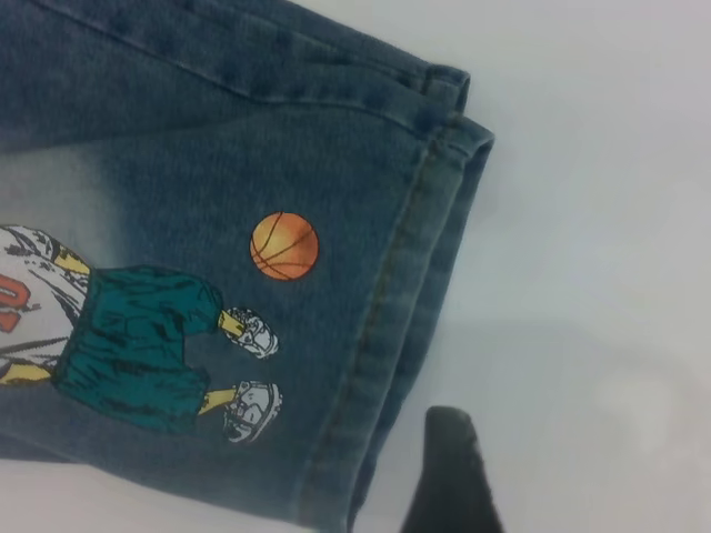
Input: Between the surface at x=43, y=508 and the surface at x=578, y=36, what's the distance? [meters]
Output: 0.310
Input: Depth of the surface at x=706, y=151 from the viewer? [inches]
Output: 12.5
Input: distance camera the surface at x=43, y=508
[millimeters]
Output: 264
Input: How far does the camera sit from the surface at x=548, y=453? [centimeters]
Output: 29.1
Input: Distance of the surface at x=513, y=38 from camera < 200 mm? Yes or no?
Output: no
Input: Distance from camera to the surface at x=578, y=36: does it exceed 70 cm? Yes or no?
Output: no
